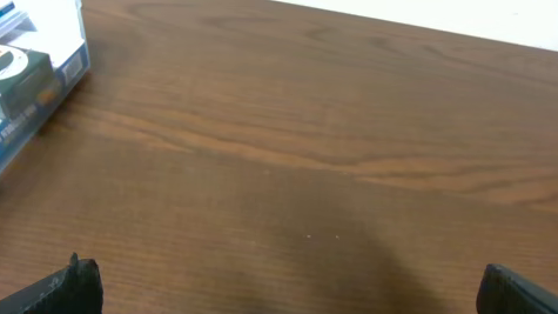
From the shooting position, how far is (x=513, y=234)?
0.994 feet

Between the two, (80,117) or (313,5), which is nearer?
(80,117)

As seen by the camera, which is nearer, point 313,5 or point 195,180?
point 195,180

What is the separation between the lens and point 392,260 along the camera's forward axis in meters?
0.273

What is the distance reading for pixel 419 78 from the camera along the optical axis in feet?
1.527

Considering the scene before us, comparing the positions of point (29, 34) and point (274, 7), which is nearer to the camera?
point (29, 34)

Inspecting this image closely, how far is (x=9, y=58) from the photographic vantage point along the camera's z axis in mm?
299

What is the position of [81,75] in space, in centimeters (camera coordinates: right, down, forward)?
(-19.4, -8.0, 37.8)

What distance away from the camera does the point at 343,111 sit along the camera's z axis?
1.295 feet

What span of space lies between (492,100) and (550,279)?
9.53 inches

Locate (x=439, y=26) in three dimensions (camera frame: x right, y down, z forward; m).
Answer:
(0.248, -0.201, 0.576)

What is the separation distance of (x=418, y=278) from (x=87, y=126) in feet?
0.969

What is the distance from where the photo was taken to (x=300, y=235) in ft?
0.915

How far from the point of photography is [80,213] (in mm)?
271

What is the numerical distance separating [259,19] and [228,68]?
0.137 meters

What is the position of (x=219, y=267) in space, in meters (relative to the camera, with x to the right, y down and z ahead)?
(-0.039, 0.073, 0.254)

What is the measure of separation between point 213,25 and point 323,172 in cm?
28.0

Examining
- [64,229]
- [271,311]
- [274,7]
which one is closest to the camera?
[271,311]

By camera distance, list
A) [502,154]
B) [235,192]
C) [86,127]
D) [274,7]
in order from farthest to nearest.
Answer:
[274,7] > [502,154] > [86,127] > [235,192]

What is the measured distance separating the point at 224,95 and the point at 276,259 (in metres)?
0.192

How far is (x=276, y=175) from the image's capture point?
0.319 meters

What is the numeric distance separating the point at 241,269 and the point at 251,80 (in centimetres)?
22.6

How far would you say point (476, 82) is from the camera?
473 mm
